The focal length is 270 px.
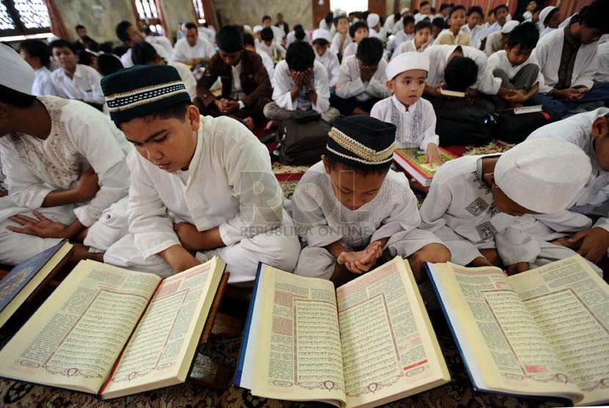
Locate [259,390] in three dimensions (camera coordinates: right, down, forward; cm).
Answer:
(-11, 44, 65)

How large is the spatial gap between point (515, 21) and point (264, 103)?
4930 mm

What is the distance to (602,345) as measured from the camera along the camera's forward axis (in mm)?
724

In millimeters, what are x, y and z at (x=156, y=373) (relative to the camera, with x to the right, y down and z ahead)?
(-377, 431, 692)

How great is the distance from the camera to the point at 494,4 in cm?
923

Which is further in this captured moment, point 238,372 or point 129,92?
point 129,92

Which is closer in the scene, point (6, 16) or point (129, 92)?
point (129, 92)

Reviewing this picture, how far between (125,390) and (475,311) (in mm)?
962

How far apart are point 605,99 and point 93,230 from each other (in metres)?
4.70

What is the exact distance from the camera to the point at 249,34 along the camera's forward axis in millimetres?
6035

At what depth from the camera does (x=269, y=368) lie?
697 millimetres

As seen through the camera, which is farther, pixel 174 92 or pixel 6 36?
pixel 6 36

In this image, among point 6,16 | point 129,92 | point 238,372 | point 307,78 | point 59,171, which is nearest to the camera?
point 238,372

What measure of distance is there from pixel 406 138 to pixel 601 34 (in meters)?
2.37

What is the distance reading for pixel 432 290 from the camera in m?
1.12

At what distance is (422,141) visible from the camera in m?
2.28

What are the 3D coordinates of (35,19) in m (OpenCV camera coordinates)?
(-6.85, -4.70, 6.92)

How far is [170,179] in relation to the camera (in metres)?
1.25

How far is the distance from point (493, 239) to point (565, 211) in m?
0.38

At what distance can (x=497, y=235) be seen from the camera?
4.38 feet

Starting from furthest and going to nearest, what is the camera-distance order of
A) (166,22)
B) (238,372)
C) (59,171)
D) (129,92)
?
(166,22) > (59,171) > (129,92) > (238,372)

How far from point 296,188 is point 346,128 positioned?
1.35 feet

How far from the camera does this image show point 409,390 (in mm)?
635
